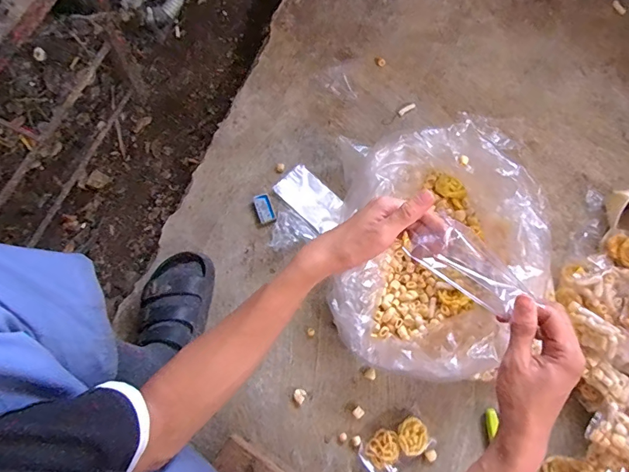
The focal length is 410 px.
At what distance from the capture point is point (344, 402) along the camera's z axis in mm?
671

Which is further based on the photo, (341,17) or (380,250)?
(341,17)

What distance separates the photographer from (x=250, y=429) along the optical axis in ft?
2.196

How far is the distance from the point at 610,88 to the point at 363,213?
2.334 feet

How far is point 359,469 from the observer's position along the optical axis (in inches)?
25.26

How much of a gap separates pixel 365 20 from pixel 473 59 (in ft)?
0.810

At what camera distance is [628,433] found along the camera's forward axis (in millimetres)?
555

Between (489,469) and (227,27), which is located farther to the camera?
(227,27)

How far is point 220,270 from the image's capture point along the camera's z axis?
748mm

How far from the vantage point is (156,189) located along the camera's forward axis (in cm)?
88.8

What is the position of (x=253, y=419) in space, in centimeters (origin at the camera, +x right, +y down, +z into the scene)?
(-9.4, 29.1, 67.3)

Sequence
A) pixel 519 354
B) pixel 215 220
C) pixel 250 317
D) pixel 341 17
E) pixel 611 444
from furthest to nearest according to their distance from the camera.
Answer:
pixel 341 17, pixel 215 220, pixel 611 444, pixel 250 317, pixel 519 354

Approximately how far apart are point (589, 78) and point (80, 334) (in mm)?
966

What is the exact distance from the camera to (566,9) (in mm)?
850

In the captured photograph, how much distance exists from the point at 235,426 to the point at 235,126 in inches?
21.40

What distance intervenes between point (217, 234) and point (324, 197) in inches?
8.11

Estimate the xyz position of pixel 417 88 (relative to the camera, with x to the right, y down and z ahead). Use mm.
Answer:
(211, -301, 819)

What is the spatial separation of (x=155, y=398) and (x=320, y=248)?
0.208 meters

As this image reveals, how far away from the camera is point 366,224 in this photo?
400mm

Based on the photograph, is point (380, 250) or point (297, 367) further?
point (297, 367)

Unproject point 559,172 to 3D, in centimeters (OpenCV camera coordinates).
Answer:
(46.0, -11.9, 74.1)

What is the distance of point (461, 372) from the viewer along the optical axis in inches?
22.46

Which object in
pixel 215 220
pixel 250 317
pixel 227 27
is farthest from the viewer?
pixel 227 27
